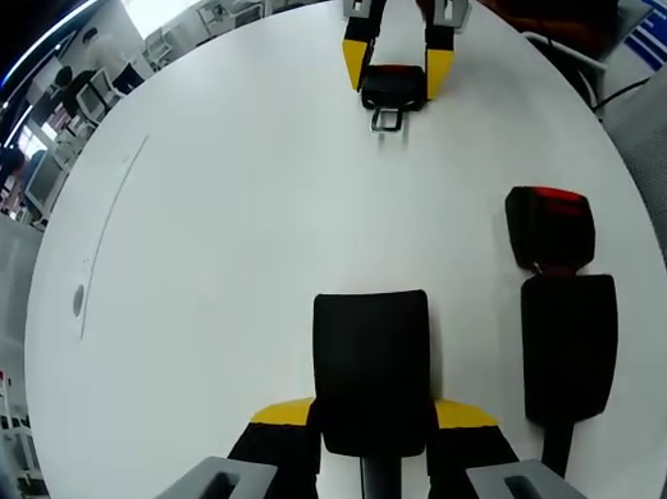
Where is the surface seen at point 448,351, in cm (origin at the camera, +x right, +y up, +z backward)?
(5.8, -5.2, -12.4)

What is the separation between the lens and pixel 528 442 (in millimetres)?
89

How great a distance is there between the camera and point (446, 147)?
17.4 centimetres

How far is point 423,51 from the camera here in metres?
0.238

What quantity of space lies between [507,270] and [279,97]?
258 millimetres

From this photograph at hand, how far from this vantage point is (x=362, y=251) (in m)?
0.157

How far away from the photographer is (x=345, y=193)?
0.176 metres

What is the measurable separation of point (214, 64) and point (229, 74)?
0.360 feet

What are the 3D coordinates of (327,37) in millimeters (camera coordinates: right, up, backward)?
(-22, 301, -300)

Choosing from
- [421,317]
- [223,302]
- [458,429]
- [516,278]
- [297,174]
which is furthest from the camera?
[297,174]

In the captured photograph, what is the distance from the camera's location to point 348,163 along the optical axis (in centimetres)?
18.6

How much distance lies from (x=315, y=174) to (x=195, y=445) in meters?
0.212

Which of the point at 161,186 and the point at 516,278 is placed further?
the point at 161,186

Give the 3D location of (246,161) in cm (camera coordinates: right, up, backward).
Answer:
(-7.5, 7.4, -21.5)

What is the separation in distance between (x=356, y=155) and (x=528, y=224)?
12.4 centimetres

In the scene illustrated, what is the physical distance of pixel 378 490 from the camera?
0.275ft

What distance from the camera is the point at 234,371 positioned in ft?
0.485

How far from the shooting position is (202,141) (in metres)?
0.252

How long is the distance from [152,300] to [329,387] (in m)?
0.173

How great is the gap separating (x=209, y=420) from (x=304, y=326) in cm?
9.5

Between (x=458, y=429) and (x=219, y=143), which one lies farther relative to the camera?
(x=219, y=143)

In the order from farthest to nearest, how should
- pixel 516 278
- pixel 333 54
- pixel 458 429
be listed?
pixel 333 54 > pixel 516 278 > pixel 458 429

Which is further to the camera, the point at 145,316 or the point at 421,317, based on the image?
the point at 145,316
